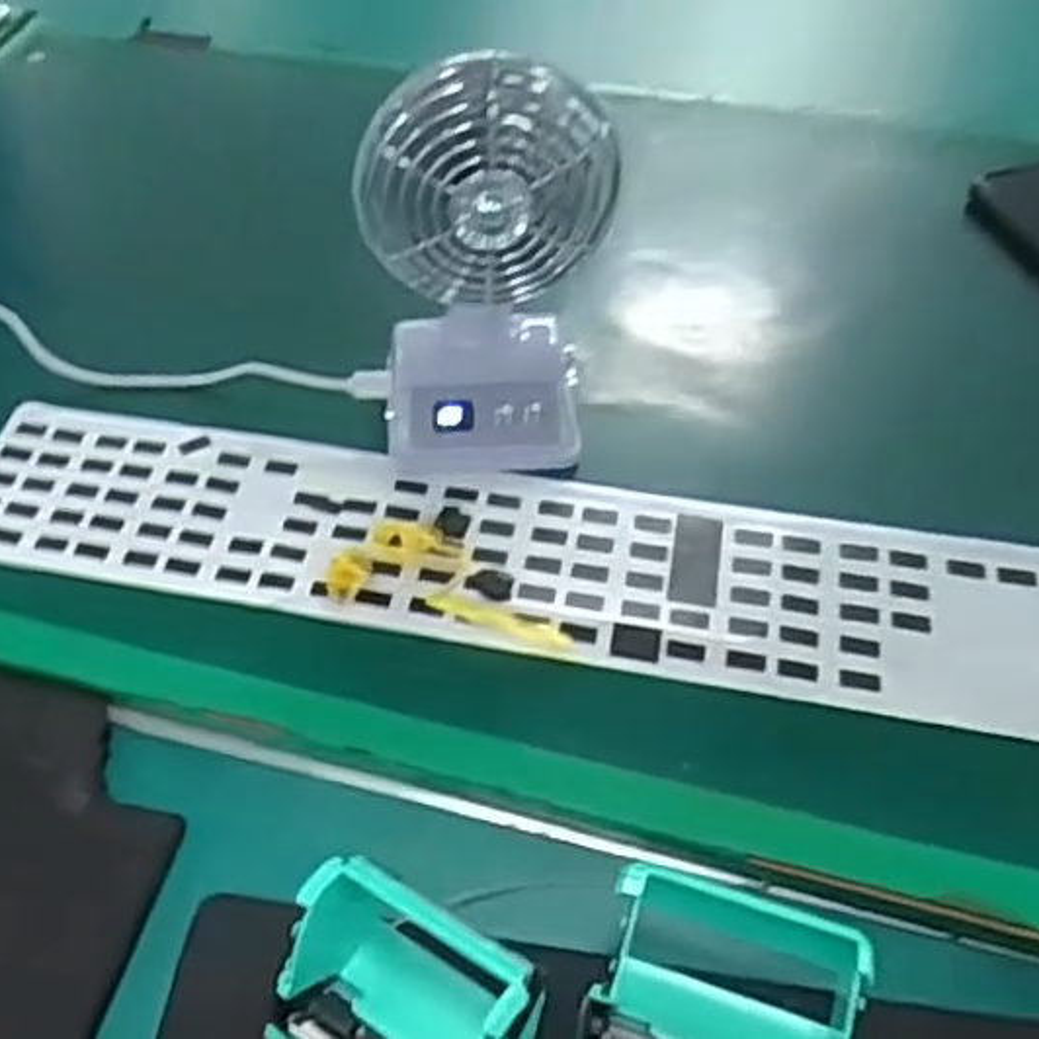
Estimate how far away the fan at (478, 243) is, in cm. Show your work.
Opposite edges: (486, 50), (486, 472)
True size ≈ 16.5 cm
Apparent size = 472 - 50 = 422 px
Focal length ≈ 1140 px
Depth = focal length * true size / apparent size = 1140 * 16.5 / 422 = 44.6 cm
